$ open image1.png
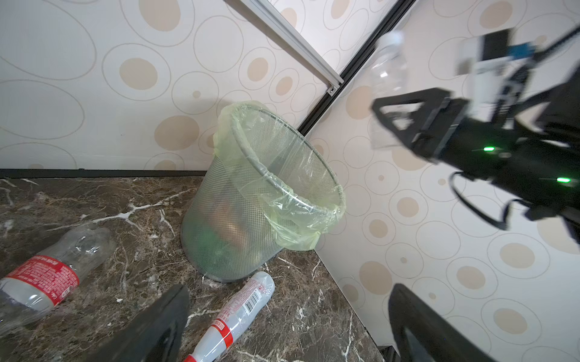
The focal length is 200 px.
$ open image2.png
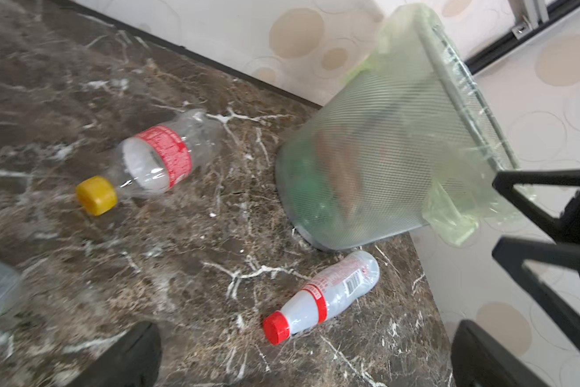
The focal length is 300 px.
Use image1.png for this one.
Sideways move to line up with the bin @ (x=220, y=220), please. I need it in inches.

Left by 4.5 inches

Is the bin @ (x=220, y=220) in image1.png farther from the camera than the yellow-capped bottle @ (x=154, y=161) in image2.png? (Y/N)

Y

